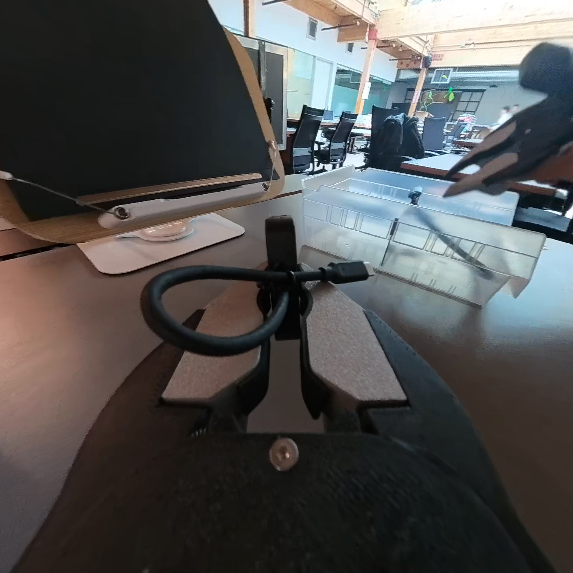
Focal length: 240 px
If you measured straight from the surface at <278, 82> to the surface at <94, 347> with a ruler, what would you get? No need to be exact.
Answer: ~100 cm
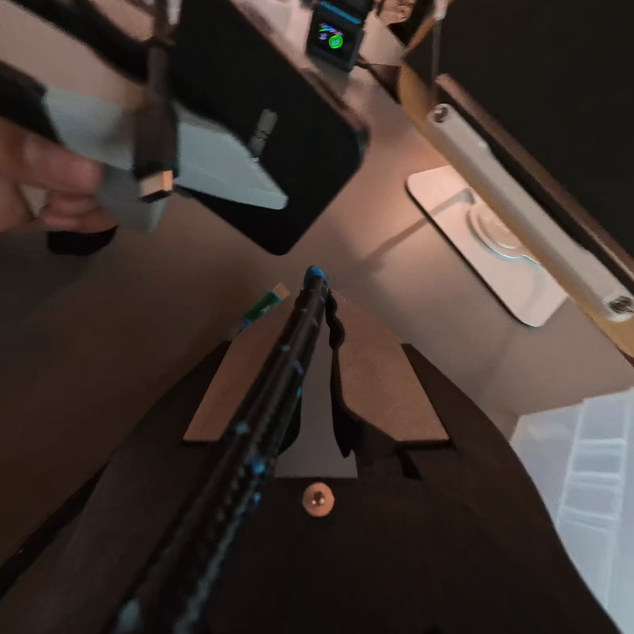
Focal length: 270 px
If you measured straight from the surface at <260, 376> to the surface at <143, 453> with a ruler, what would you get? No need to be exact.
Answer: ~3 cm
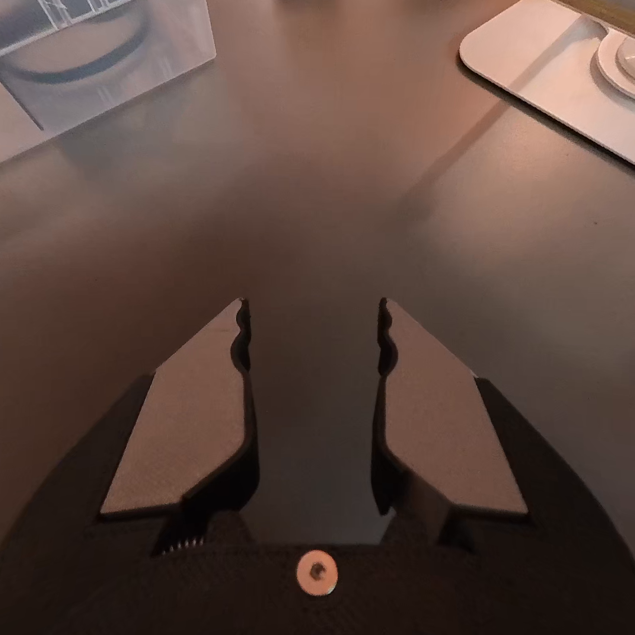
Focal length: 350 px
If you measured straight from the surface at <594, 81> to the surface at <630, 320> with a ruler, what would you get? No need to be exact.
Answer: ~17 cm
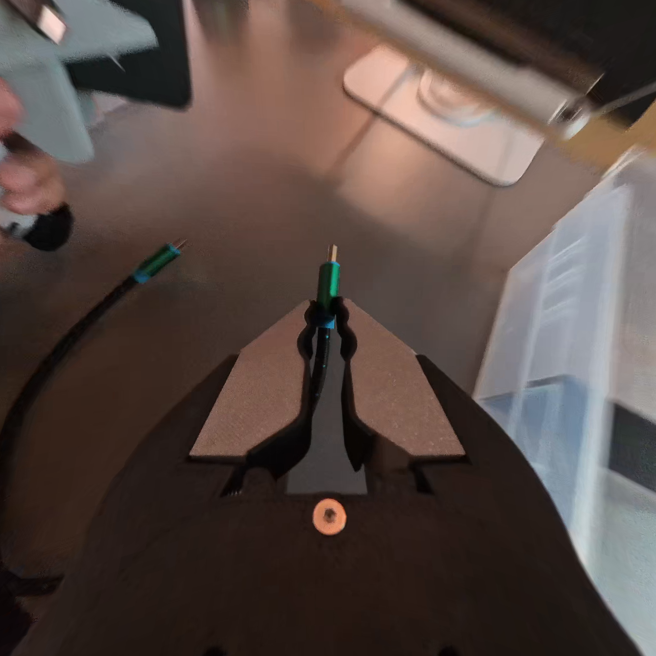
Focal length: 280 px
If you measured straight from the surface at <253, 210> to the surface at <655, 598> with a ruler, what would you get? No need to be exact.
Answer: ~39 cm
